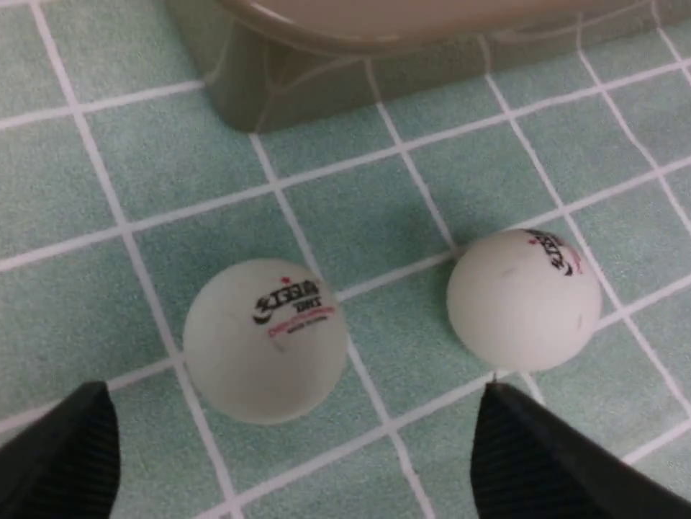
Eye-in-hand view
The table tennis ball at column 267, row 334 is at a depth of 140 millimetres.
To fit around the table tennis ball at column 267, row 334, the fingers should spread 38 millimetres.
